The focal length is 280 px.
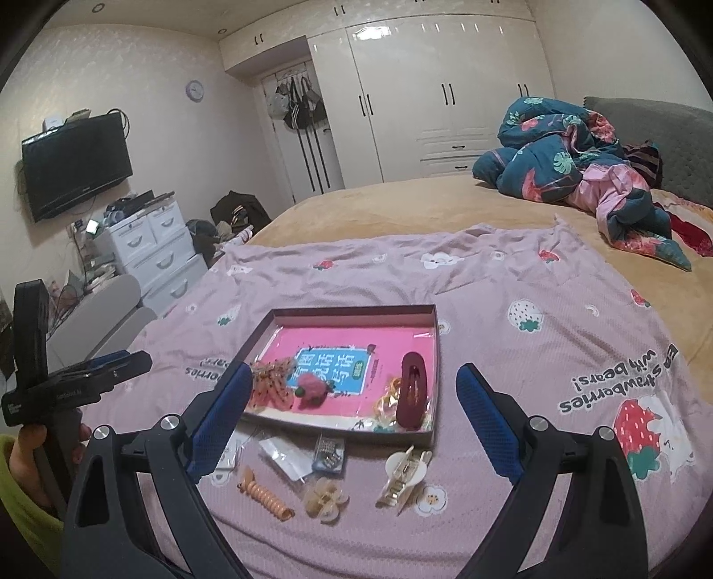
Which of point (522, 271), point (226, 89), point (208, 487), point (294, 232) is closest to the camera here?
point (208, 487)

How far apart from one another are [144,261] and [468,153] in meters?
2.747

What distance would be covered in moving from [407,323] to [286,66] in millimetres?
3536

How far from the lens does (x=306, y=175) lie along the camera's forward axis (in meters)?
3.234

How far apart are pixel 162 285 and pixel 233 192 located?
1.314 meters

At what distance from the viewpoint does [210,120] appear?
2.006 metres

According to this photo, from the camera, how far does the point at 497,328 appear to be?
1.232 feet

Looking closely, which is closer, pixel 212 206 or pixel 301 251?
pixel 301 251

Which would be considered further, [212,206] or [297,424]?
[212,206]

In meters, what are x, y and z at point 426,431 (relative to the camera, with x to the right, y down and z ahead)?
(0.073, 0.140, 0.244)

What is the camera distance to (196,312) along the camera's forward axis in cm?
60.8

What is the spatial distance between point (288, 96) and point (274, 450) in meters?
3.563

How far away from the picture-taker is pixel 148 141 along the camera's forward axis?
4.495ft

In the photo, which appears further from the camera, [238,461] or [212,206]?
[212,206]

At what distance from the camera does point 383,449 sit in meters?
0.272

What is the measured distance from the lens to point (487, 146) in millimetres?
2142

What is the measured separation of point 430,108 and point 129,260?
2647 mm

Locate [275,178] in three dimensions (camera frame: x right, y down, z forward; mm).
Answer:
(-1016, -1475, 3220)

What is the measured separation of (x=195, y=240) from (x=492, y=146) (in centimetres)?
267.1

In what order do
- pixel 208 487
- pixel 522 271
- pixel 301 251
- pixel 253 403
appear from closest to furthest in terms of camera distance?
pixel 208 487 → pixel 253 403 → pixel 522 271 → pixel 301 251

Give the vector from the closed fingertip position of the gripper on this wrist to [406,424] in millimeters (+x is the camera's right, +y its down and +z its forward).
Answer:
(58, 113, 151)

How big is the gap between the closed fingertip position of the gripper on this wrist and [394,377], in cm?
24.7

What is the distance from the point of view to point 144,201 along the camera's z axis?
1.208 meters

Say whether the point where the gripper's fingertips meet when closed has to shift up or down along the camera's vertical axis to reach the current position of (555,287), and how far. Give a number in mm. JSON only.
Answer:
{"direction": "up", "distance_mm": 45}

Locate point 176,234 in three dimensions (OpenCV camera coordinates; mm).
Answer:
(-1086, -352, 1394)

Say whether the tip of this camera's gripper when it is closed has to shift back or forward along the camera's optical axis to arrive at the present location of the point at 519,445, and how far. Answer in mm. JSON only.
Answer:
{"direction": "back", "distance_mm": 67}

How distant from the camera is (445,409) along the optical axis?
0.296 metres
